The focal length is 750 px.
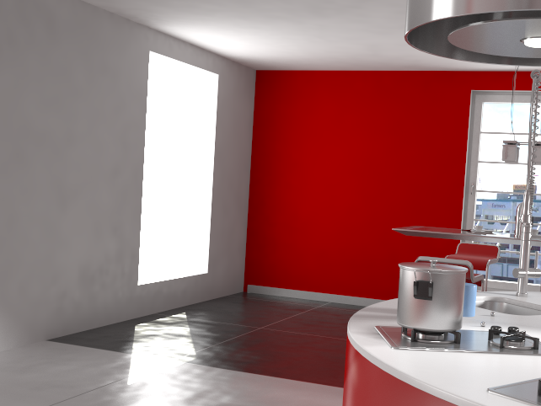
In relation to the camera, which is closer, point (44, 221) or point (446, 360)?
point (446, 360)

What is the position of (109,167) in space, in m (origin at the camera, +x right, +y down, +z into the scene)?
(-1.34, -0.30, 6.33)

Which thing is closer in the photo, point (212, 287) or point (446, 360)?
point (446, 360)

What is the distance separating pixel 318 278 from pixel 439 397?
22.8ft

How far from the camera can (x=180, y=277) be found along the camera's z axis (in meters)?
7.51

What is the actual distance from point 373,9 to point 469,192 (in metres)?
3.05

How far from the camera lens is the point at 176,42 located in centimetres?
716

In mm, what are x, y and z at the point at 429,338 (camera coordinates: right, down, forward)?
(428, 364, 1981)

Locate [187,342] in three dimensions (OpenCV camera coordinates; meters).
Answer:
(-0.65, 1.10, 5.91)

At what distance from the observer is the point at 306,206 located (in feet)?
27.9

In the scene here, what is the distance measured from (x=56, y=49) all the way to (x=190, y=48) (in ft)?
6.44

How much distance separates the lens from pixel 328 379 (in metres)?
4.97

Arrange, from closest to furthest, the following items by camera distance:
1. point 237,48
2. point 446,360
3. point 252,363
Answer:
point 446,360 < point 252,363 < point 237,48

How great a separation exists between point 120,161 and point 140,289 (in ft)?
3.97

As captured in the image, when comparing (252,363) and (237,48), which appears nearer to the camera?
(252,363)

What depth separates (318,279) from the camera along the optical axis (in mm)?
8454

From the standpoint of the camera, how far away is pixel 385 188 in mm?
8135

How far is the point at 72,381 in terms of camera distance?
4622mm

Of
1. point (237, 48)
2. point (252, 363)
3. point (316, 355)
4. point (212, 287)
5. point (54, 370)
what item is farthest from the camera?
point (212, 287)

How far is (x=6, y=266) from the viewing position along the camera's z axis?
17.5ft

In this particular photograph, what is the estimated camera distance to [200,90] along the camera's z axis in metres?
8.04

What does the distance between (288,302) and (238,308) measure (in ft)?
2.53

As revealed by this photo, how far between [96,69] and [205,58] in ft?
5.84
